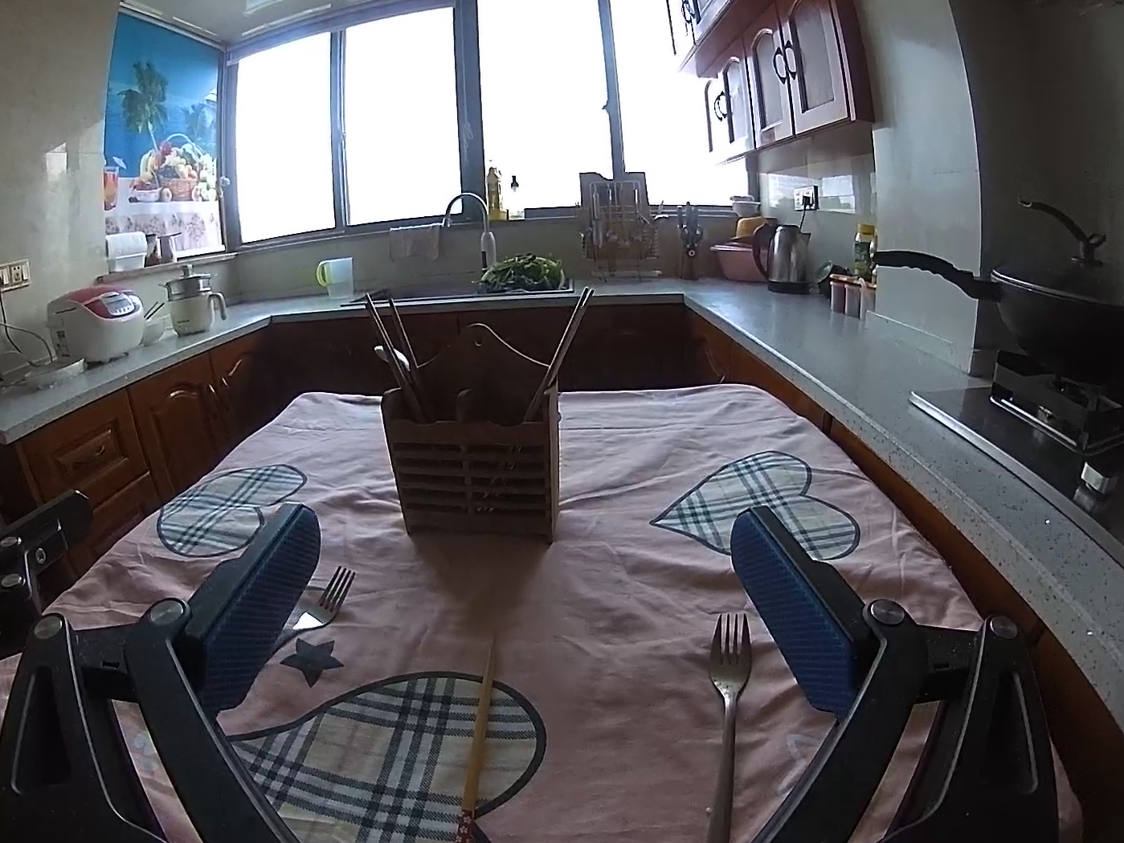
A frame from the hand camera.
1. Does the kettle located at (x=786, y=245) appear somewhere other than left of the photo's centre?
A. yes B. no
A
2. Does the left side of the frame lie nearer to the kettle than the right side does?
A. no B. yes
A
